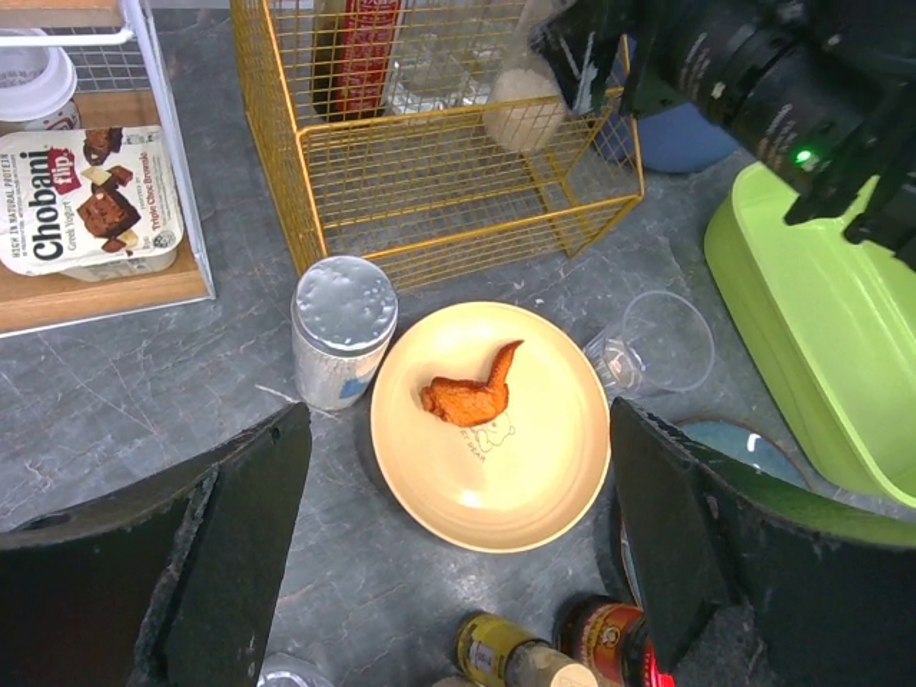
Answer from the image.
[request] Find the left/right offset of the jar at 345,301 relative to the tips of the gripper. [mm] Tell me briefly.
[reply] Something like 63 mm left.
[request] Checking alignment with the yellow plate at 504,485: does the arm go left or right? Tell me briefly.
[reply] Right, as far as I can tell.
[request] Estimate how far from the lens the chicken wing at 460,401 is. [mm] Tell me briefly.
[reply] Looks like 438 mm.
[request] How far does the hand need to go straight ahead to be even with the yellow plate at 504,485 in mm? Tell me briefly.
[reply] 123 mm.
